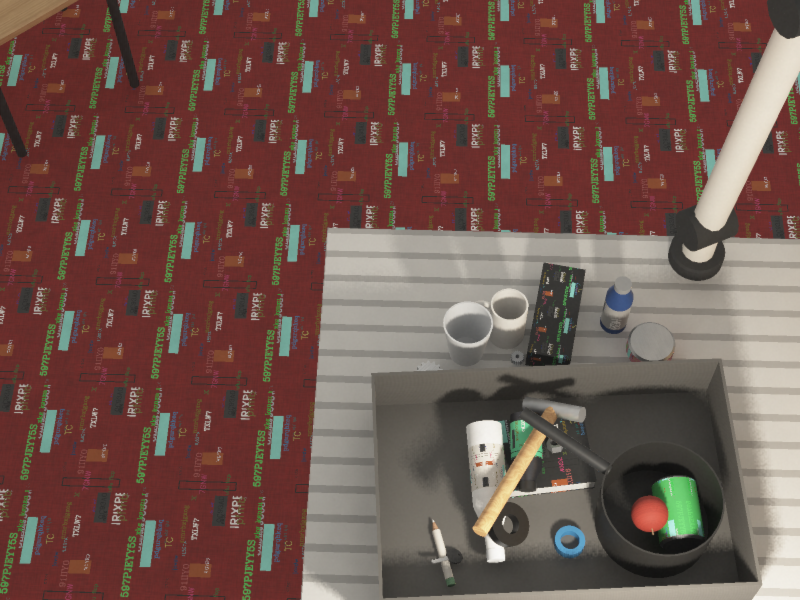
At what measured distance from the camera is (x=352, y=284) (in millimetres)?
2558

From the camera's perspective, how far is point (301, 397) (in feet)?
11.266

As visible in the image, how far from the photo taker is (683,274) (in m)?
2.548

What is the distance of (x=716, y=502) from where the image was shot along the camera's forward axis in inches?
88.70

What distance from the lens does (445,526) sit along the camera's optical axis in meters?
2.315

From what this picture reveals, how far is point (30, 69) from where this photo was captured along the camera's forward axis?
156.26 inches

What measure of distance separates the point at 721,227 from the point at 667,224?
125.5 cm

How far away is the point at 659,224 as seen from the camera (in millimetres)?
3685

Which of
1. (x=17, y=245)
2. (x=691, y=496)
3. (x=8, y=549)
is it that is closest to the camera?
(x=691, y=496)

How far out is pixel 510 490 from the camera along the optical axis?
2222 millimetres

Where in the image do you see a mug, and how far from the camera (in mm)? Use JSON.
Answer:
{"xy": [507, 317], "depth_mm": 2513}

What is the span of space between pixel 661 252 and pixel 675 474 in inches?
18.11

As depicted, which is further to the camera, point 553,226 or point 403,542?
point 553,226

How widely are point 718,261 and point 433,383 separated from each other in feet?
1.970

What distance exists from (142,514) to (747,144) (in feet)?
5.834

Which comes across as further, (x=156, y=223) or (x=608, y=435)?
(x=156, y=223)

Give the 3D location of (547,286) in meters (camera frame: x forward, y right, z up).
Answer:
(2.494, 0.269, 0.025)

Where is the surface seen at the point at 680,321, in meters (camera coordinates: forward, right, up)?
(2.513, 0.516, -0.040)

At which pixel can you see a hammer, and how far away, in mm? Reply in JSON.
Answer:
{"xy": [525, 457], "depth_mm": 2255}
